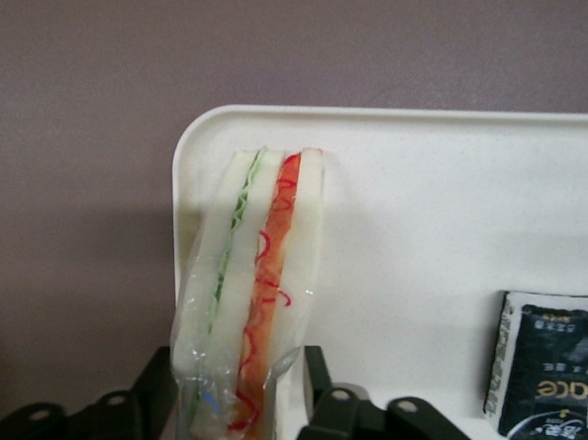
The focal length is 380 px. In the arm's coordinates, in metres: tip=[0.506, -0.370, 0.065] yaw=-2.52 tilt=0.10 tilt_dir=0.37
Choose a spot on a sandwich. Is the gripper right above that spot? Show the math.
Sandwich: pixel (255, 287)
Spot straight below the gripper: (259, 365)
Error right in the image ≈ 0.000 m
Error up in the image ≈ 0.034 m
Image right, in the arm's axes = (cos(yaw), sin(yaw)) = (cos(-2.52), sin(-2.52)) = (-0.813, -0.582)
Image up, in the arm's axes = (-sin(yaw), cos(yaw)) = (0.582, -0.813)
Move = error right × image right + error up × image up = 0.000 × (-0.813, -0.582) + 0.034 × (0.582, -0.813) = (0.020, -0.028) m
Goal = tip + move = (0.506, -0.370) + (0.020, -0.028) = (0.526, -0.398) m
Length of the move = √(0.020² + (-0.028)²) = 0.034 m
Lined up (within 0.02 m)? 0.034 ≥ 0.02, so no
